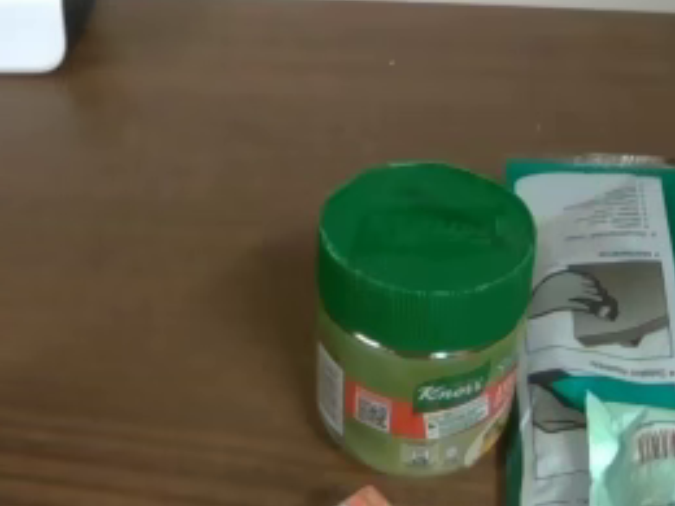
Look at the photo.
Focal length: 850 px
Q1. How much does the green-lidded jar measure along its longest side (centimetres)? Number only.
A1. 9.8

Q2. The green-lidded jar less wide than 10cm? (yes/no)
A2. Yes

Q3. What's the depth of the green-lidded jar in this frame (centimetres)? Number only.
A3. 25.1

